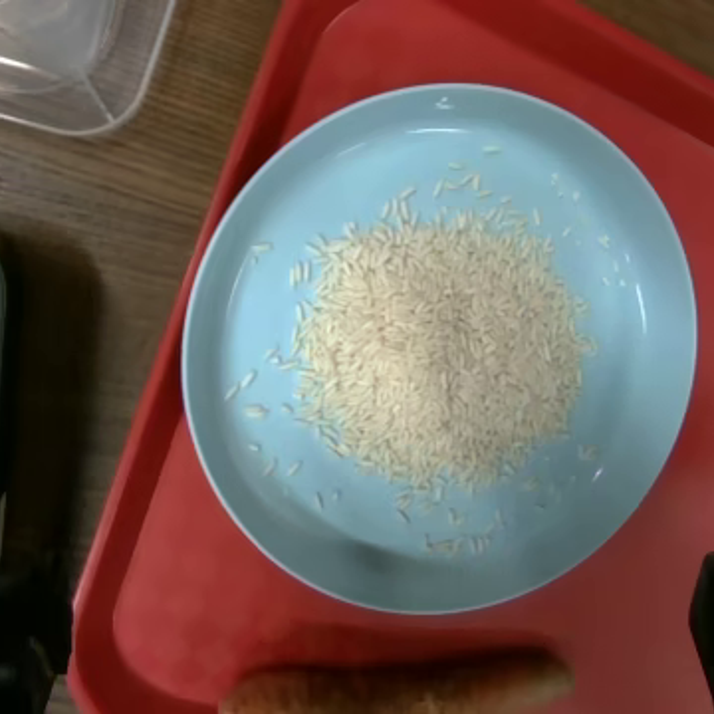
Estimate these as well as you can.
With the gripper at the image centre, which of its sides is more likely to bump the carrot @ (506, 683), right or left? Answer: right
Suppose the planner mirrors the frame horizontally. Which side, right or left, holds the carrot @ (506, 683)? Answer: left
